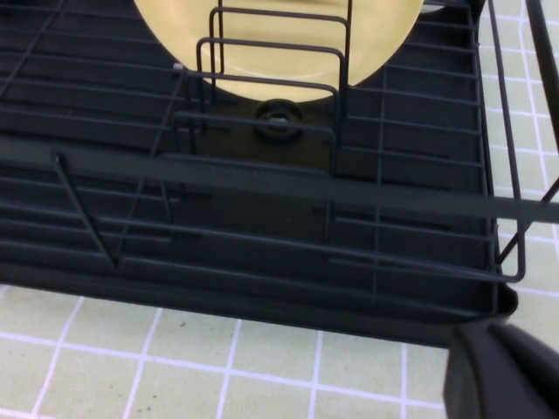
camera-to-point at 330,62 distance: 41cm
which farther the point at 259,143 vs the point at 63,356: the point at 259,143
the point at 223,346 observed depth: 34cm
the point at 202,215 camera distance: 38cm
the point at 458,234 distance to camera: 36cm
